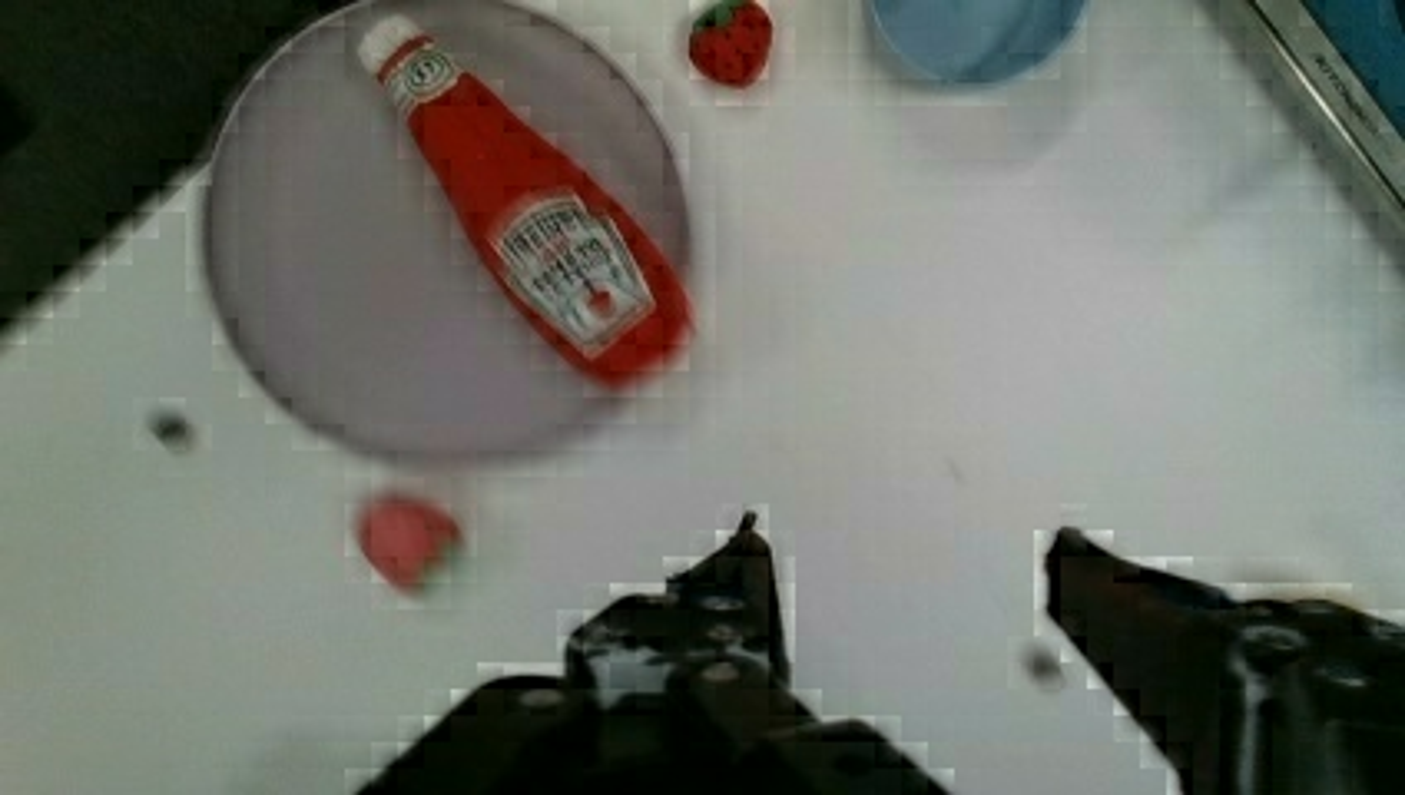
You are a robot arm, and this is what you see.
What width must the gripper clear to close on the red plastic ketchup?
6.4 centimetres

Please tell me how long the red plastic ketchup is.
21.2 centimetres

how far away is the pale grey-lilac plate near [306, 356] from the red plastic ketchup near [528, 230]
13.9 centimetres

